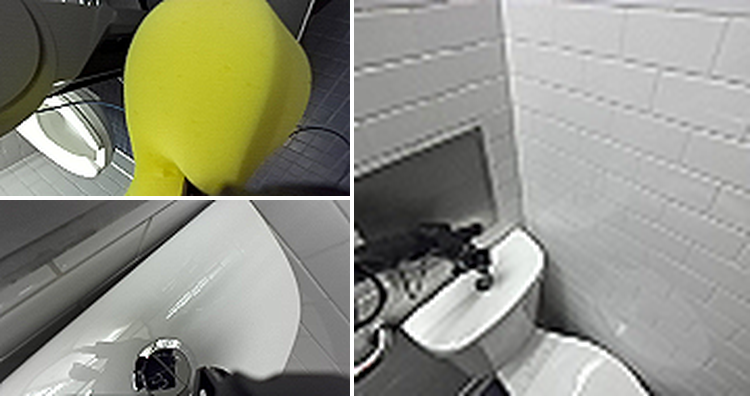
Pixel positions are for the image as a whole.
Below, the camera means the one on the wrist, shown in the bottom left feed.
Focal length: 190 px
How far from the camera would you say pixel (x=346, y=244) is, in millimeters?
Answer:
240 mm from the camera.
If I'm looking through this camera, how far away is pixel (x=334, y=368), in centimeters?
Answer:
Somewhere near 38.2 cm.
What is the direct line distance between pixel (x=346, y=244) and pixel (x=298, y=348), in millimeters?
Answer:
I'd say 262 mm.
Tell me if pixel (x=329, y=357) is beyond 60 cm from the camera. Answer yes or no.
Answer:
no
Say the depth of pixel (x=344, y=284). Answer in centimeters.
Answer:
Its depth is about 26.9 cm.
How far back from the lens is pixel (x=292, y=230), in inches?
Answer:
It's roughly 10.8 in from the lens.
